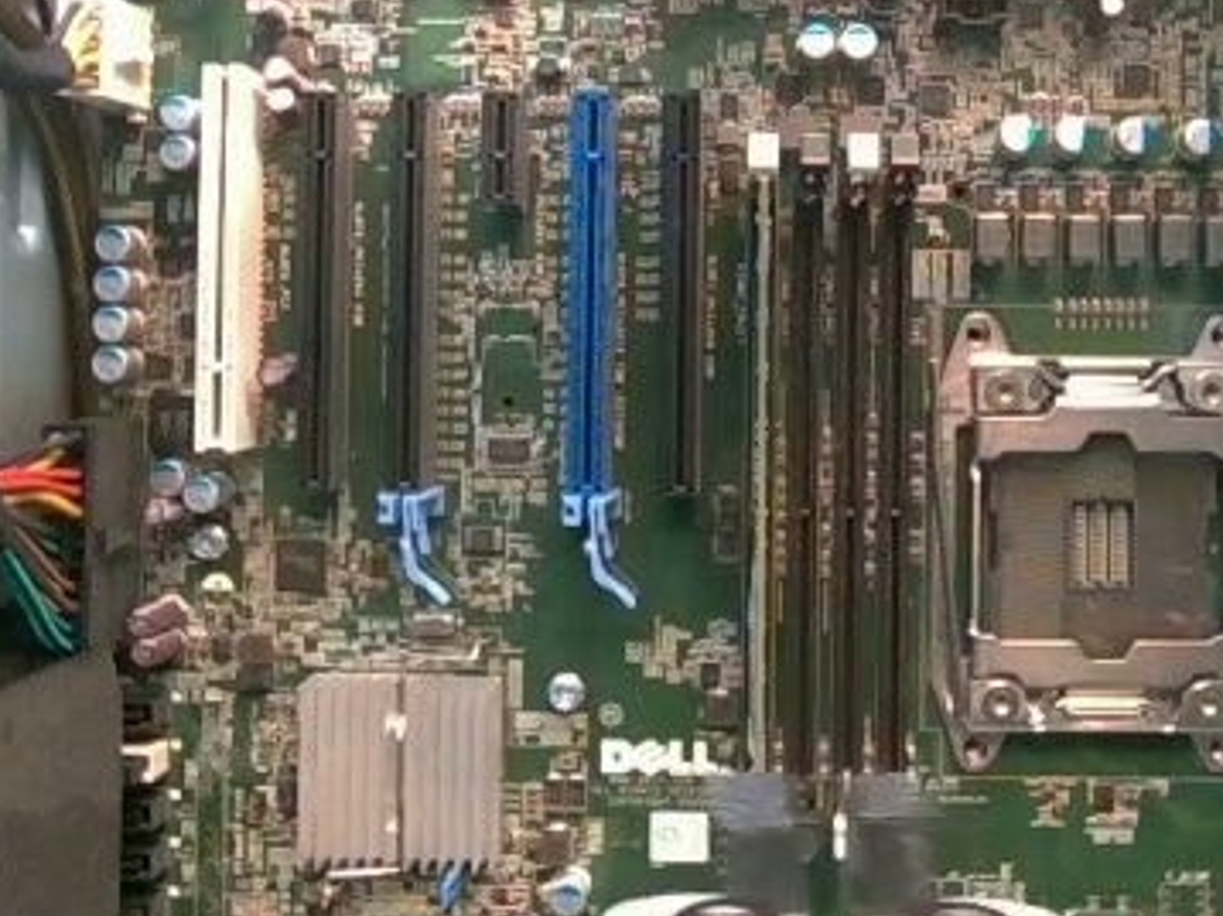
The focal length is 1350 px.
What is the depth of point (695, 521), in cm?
30.9
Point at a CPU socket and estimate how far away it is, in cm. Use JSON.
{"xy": [1101, 541], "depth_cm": 30.5}
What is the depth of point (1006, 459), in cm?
30.5
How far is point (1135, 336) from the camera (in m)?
0.309
